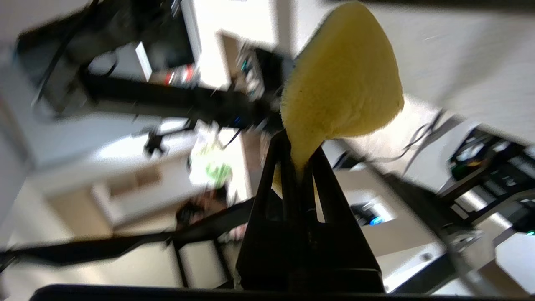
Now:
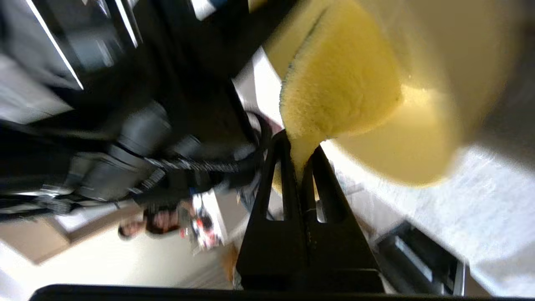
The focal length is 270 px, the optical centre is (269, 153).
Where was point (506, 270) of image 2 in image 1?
[448, 96]
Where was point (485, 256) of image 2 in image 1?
[437, 94]
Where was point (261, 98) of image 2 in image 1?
[297, 45]
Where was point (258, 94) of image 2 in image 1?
[294, 42]
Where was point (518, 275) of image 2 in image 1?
[454, 95]
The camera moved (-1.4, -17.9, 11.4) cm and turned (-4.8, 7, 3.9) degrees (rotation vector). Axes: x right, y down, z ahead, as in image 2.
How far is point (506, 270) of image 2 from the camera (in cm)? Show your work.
In image 1: (448, 96)
Lens distortion: small
With the camera's turn undone = (448, 96) rotated by (4.8, -7, -3.9) degrees = (402, 66)
Disparity in y = 66 - 270 = -204 px
Pixels from centre = 66 - 153 = -87 px
Depth = (focal length * move down - pixels from centre * move ahead) / disparity = (270 * (-17.9) - (-87) * 11.4) / (-204) = (-4833 - (-991.8)) / (-204) = -3841.2 / (-204) = 18.8 cm
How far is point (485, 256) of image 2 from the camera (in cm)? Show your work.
In image 1: (437, 94)
Lens distortion: small
With the camera's turn undone = (437, 94) rotated by (4.8, -7, -3.9) degrees = (393, 65)
Disparity in y = 65 - 256 = -191 px
Pixels from centre = 65 - 153 = -88 px
Depth = (focal length * move down - pixels from centre * move ahead) / disparity = (270 * (-17.9) - (-88) * 11.4) / (-191) = (-4833 - (-1003.2)) / (-191) = -3829.8 / (-191) = 20.1 cm
